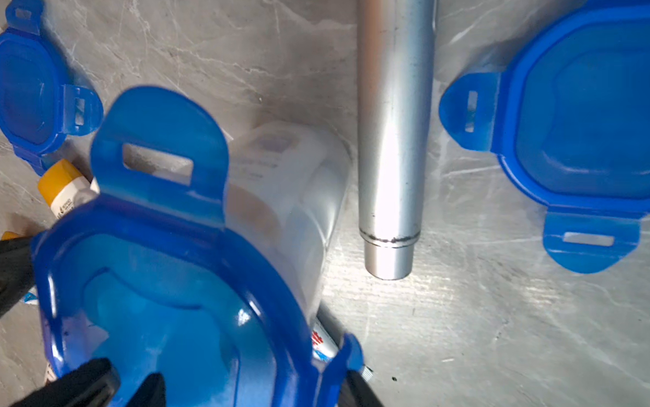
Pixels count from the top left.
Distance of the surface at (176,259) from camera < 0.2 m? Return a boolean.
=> true
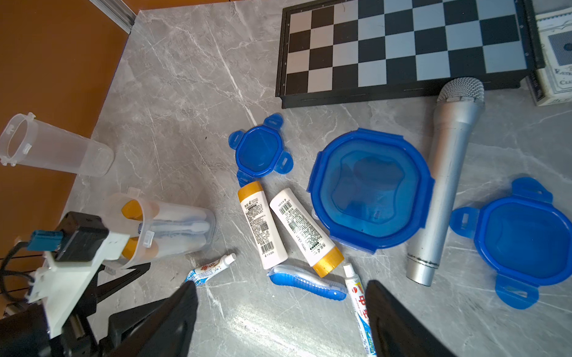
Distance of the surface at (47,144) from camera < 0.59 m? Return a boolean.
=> true
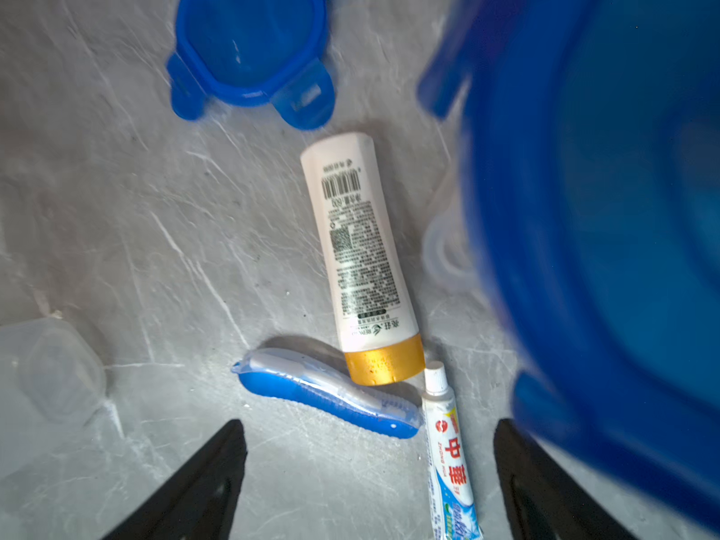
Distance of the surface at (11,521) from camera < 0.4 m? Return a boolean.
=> true
